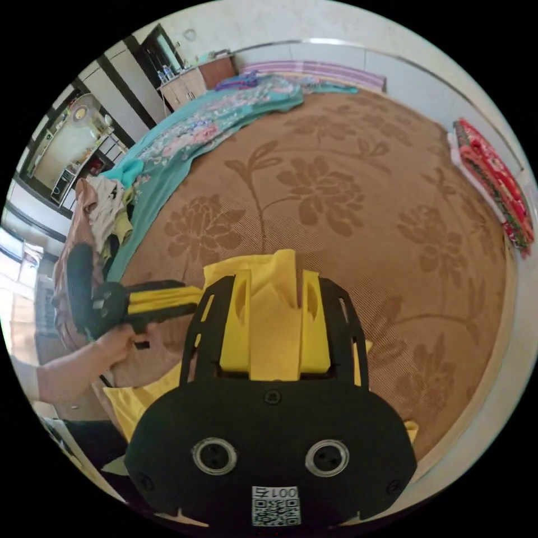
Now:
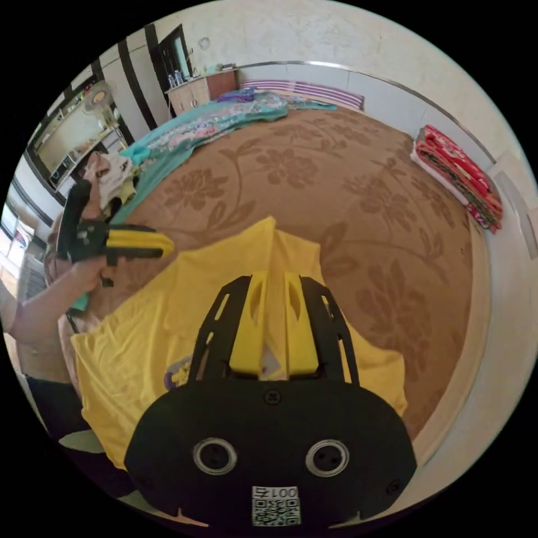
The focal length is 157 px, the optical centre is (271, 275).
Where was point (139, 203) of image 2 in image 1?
[138, 245]
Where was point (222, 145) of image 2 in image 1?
[228, 153]
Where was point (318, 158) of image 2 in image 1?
[361, 174]
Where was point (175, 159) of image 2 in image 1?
[172, 178]
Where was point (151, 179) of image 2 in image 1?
[147, 209]
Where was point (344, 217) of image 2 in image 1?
[400, 283]
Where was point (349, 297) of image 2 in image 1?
[389, 384]
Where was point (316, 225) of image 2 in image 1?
[368, 300]
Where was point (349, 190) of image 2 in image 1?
[406, 233]
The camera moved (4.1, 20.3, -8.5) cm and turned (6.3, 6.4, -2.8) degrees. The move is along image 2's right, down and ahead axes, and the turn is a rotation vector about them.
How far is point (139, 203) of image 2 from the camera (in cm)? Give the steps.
Same point in image 1: (138, 245)
Lens distortion: too large to triangulate
Depth ≈ 45.2 cm
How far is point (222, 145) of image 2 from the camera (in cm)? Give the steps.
Same point in image 1: (228, 153)
Lens distortion: too large to triangulate
Depth ≈ 52.9 cm
